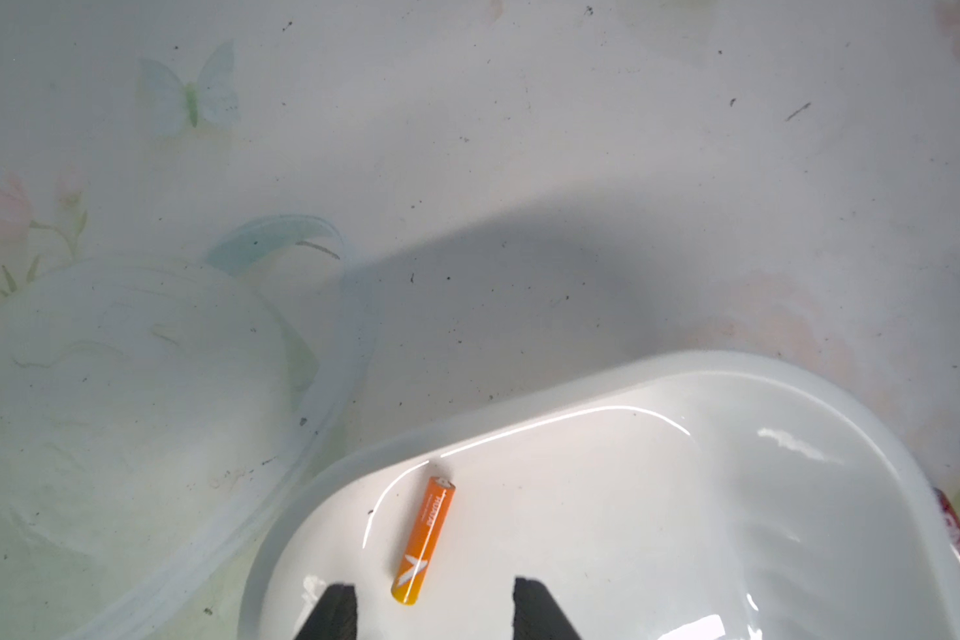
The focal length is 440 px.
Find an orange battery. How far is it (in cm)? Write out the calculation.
Pixel: (423, 536)
Edges: (401, 602), (444, 478)
Size in pixels = sqrt((444 - 401)^2 + (602 - 478)^2) = 131 px
True size: about 4.5 cm
Depth = focal length * true size / size in pixels = 440 * 4.5 / 131 = 15.1 cm
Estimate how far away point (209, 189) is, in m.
0.17
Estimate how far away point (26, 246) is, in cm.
18.3
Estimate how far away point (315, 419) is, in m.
0.17
